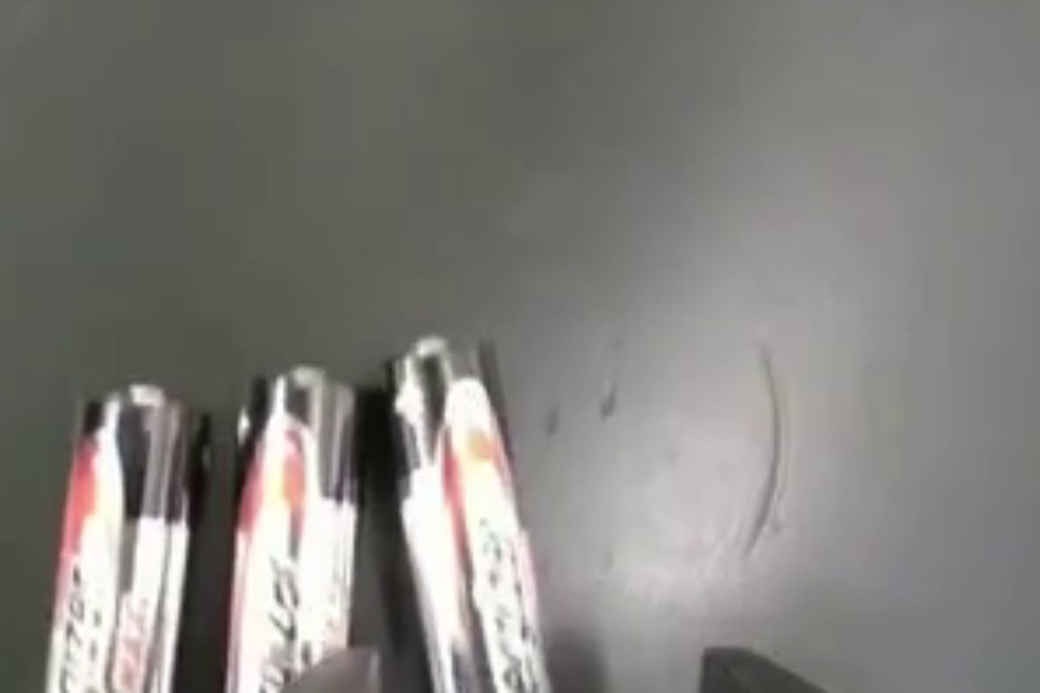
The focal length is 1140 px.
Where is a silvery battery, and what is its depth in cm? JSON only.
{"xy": [484, 656], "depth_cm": 12.4}
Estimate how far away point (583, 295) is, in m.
0.146
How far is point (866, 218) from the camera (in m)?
0.151
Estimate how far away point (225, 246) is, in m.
0.142
